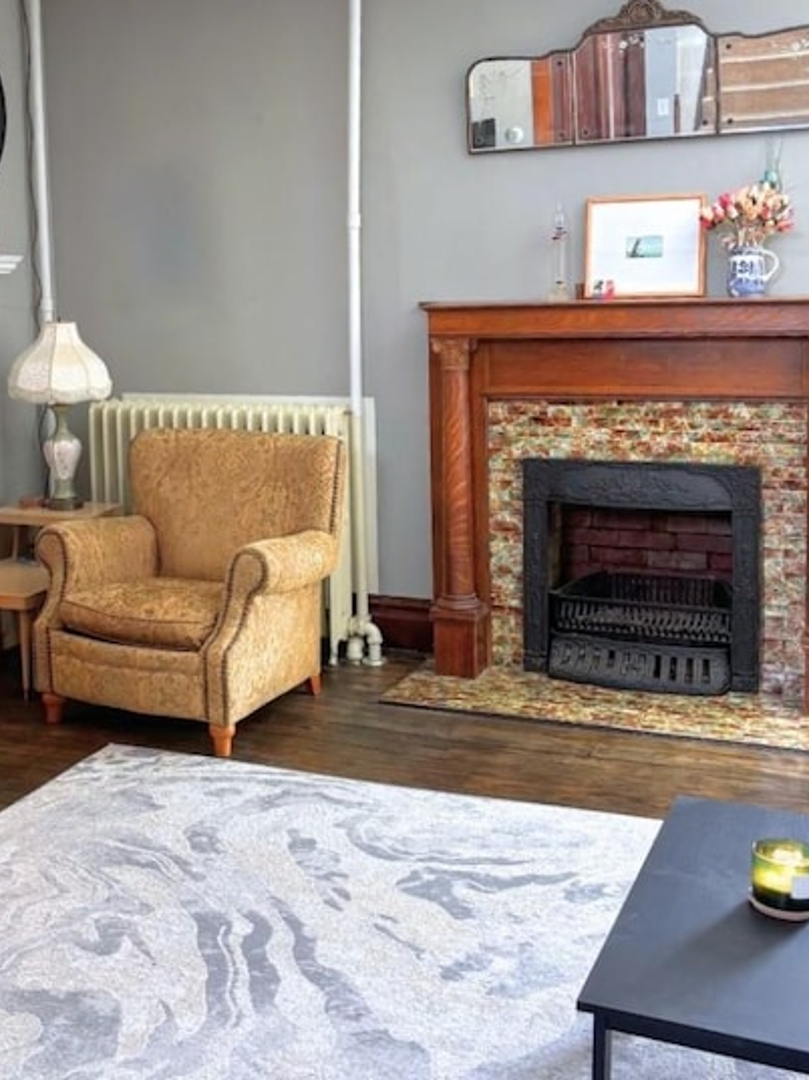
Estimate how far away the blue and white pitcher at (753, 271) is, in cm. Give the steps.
Edge pixels: (727, 270), (779, 270)
Real size ≈ 15.7 cm
Size in pixels = 779 - 727 = 52 px
Focal length ≈ 1490 px
Distance = focal length * real size / size in pixels = 1490 * 15.7 / 52 = 449.9 cm
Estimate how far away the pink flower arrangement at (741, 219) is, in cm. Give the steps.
Edge pixels: (700, 216), (793, 215)
Real size ≈ 28.6 cm
Size in pixels = sqrt((793 - 700)^2 + (216 - 215)^2) = 93 px
Distance = focal length * real size / size in pixels = 1490 * 28.6 / 93 = 458.2 cm
